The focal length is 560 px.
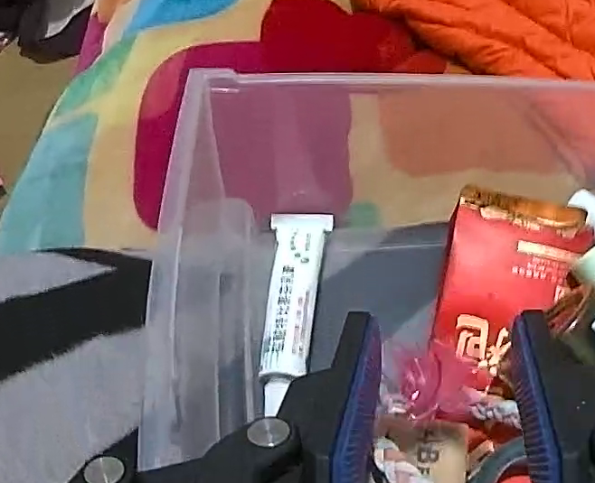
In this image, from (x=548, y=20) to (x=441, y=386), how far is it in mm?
375

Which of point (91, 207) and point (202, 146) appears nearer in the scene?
point (202, 146)

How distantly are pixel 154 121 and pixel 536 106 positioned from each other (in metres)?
0.266

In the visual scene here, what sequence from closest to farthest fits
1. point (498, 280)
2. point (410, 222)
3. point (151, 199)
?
point (498, 280)
point (410, 222)
point (151, 199)

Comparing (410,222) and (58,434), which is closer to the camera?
(58,434)

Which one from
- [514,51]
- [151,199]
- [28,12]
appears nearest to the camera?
[151,199]

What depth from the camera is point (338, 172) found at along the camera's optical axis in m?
0.204

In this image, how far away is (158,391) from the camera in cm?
10.7

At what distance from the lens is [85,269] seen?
22.4cm

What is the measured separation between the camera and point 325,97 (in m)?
0.178

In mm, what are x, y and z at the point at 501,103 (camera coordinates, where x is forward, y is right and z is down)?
(180, 70, -48)

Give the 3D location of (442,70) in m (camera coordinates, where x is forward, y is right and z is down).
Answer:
(0.416, 0.112, -0.136)

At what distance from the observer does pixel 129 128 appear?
0.372 m

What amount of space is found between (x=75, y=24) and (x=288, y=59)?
50.6 centimetres

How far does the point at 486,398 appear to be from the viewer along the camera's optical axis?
0.523ft

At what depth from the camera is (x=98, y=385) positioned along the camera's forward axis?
0.184 m

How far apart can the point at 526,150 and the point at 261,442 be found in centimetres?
16.0

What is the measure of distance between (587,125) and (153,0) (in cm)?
47.7

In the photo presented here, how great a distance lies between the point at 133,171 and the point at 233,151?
7.16 inches

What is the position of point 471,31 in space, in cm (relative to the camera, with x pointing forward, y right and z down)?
(40.6, 13.4, -16.9)

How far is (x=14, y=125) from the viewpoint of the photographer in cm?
66.0

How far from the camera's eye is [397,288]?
210mm

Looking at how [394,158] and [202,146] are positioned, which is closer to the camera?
[202,146]
